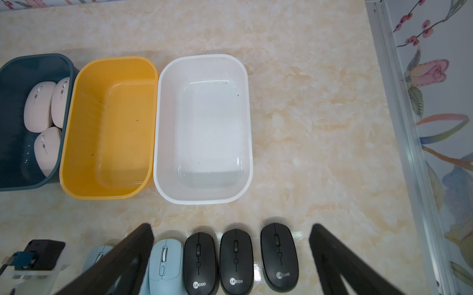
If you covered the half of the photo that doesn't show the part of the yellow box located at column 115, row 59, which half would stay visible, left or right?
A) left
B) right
A) left
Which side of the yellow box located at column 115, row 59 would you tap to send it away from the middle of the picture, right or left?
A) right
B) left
A) right
